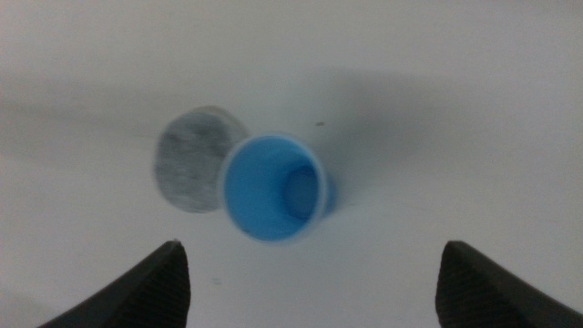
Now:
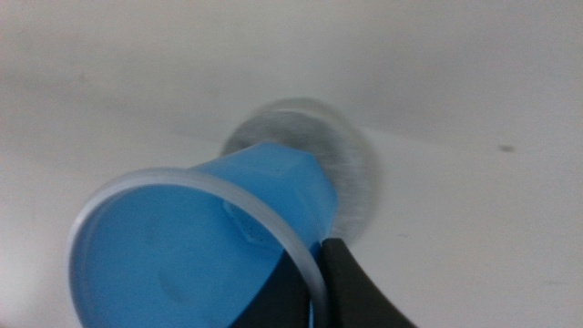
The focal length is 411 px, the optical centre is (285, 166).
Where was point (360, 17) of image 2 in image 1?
[243, 62]
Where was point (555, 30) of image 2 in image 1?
[341, 60]
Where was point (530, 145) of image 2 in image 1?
[332, 123]
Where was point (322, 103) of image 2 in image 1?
[222, 109]
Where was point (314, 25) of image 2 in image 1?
[220, 68]
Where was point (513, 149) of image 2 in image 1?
[323, 126]
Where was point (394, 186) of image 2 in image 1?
hidden
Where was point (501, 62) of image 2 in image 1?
[315, 79]
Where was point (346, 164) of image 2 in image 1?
[233, 142]
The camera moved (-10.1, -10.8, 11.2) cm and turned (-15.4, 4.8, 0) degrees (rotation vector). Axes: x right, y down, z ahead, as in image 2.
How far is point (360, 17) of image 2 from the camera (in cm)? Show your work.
Match in image 1: (243, 62)
Lens distortion: small
With the camera's turn undone = (243, 62) rotated by (15.4, -4.8, 0) degrees = (201, -70)
Disparity in x = 201 − 360 = -159 px
Pixels from centre = 201 − 285 = -84 px
Depth = (focal length × move right − pixels from centre × move ahead) / disparity = (411 × (-10.1) − (-84) × 11.2) / (-159) = (-4151.1 − (-940.8)) / (-159) = -3210.3 / (-159) = 20.2 cm
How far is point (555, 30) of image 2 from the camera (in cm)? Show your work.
Match in image 1: (341, 60)
Lens distortion: small
With the camera's turn undone = (341, 60) rotated by (15.4, -4.8, 0) degrees = (310, -68)
Disparity in x = 310 − 555 = -245 px
Pixels from centre = 310 − 285 = 25 px
Depth = (focal length × move right − pixels from centre × move ahead) / disparity = (411 × (-10.1) − 25 × 11.2) / (-245) = (-4151.1 − 280) / (-245) = -4431.1 / (-245) = 18.1 cm
